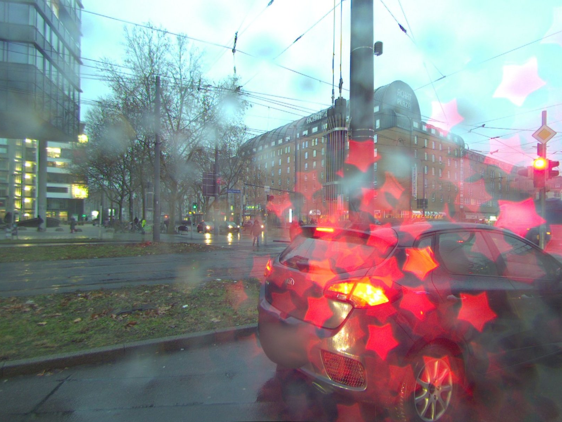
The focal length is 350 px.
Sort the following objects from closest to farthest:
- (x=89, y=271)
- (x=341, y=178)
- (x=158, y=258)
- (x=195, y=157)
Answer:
(x=341, y=178), (x=89, y=271), (x=158, y=258), (x=195, y=157)

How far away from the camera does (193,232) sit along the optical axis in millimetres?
36075

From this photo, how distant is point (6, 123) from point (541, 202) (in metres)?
47.1

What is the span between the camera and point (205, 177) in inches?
1499

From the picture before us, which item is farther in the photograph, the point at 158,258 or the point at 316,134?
the point at 158,258

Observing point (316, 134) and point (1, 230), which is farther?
point (1, 230)

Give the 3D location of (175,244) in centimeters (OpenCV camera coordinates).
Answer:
(-580, 176, 1885)

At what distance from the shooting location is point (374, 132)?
625cm

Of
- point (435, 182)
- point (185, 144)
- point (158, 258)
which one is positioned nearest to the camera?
point (158, 258)

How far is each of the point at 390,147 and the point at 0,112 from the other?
5939 centimetres

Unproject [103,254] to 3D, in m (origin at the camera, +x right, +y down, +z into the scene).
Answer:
(-7.31, 1.72, 14.06)

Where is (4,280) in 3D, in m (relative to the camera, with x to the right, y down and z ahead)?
(-6.43, 1.56, 7.92)

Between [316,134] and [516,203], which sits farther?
[516,203]

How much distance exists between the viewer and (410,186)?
70323mm

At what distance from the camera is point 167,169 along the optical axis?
34342 mm

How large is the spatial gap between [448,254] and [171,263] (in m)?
9.97

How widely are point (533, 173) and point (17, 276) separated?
112 ft

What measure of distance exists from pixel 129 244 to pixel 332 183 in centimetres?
1494

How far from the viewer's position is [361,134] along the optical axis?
20.6ft

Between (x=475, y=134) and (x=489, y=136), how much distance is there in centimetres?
39

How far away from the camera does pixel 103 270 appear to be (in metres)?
10.00

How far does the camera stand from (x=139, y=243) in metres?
18.8

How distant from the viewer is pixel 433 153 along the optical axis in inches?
3056
